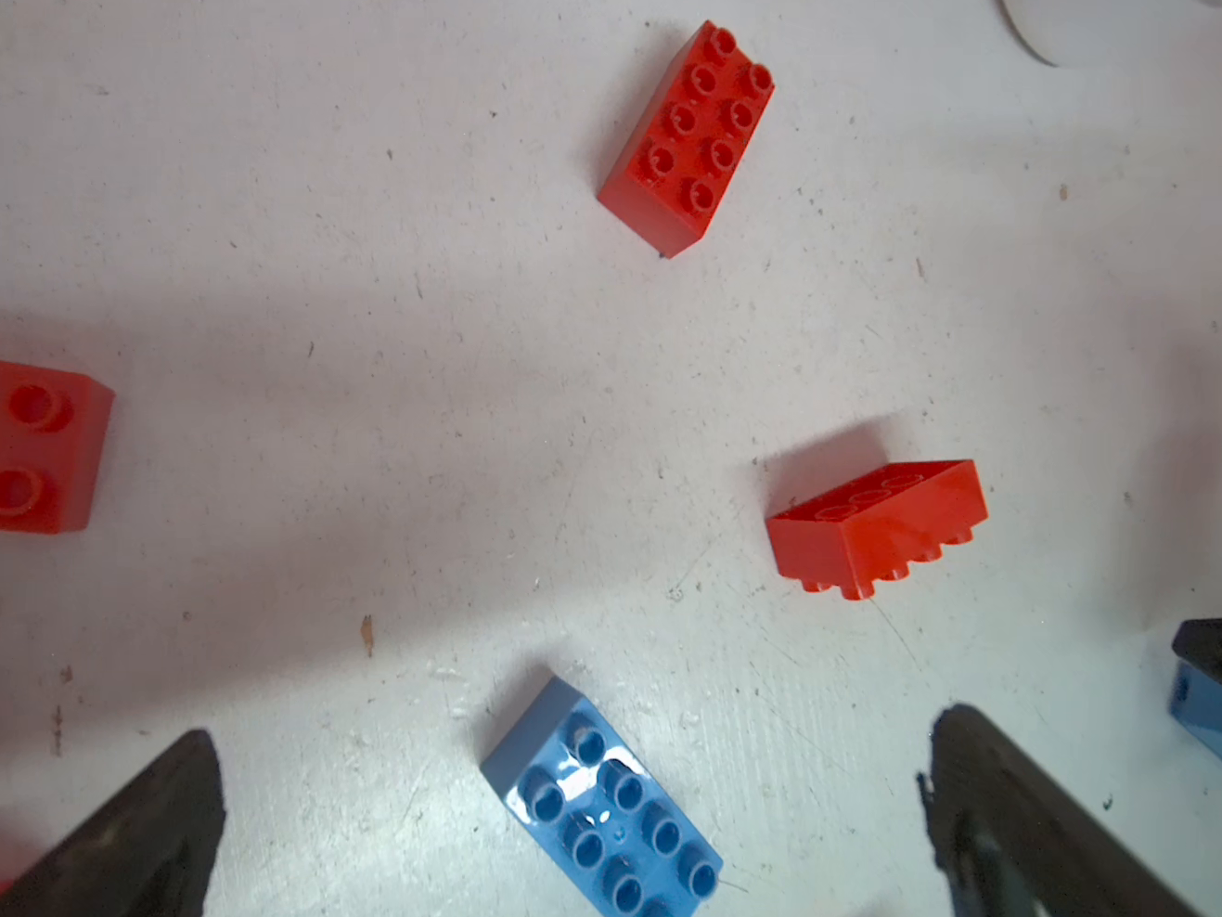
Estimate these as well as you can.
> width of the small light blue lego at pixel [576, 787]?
3.1 cm
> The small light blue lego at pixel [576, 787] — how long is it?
6.6 cm
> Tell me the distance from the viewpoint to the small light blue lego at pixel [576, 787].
16.0 cm
